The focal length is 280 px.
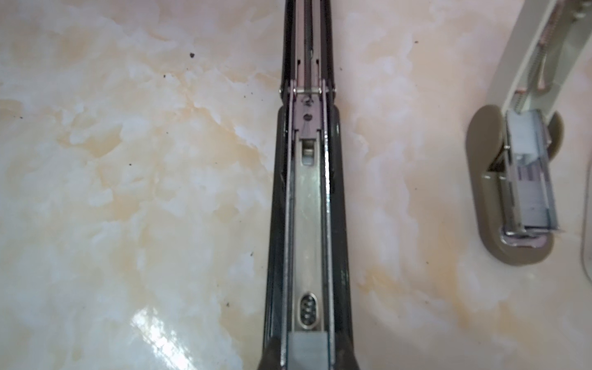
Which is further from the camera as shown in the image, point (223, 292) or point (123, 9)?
point (123, 9)

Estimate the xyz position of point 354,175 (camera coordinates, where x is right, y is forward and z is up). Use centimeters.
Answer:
(2.9, 13.7, 0.4)

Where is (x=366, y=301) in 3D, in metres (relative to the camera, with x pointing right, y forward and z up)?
(0.030, 0.116, -0.047)

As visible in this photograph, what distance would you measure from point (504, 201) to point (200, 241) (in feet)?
0.446

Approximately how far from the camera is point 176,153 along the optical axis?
0.477 feet

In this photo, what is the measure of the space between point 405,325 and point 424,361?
14 millimetres

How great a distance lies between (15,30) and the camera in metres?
0.181

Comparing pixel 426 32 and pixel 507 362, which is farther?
pixel 426 32

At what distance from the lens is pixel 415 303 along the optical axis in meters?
0.115

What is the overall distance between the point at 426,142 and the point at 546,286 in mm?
78

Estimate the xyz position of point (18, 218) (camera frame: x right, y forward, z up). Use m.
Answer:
(-0.134, 0.137, -0.015)

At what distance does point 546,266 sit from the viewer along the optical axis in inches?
4.62

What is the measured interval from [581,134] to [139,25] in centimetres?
25.8

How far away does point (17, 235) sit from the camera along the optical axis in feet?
0.438

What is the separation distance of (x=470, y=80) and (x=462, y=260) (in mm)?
96

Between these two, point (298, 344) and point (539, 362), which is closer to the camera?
point (298, 344)

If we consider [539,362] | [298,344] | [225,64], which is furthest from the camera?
[225,64]

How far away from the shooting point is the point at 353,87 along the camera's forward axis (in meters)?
0.155

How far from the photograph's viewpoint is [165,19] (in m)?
0.180

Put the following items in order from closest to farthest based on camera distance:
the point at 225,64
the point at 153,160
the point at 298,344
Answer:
the point at 298,344 → the point at 153,160 → the point at 225,64

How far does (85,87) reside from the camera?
163 mm

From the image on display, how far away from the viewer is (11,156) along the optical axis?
14.9 cm

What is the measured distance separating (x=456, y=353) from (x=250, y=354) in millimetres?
83
